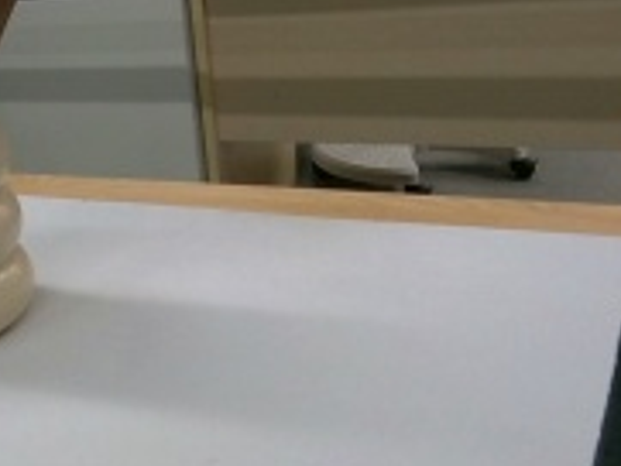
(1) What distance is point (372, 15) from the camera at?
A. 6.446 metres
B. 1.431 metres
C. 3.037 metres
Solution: B.
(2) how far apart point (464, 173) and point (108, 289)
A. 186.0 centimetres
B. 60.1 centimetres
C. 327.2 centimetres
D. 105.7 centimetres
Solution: A.
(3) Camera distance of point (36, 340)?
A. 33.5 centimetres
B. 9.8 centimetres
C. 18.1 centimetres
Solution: A.
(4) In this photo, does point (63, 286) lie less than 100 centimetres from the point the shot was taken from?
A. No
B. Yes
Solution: B.
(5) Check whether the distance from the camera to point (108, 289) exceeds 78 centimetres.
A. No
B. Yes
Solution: A.
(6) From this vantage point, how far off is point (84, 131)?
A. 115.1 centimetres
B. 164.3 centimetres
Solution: B.
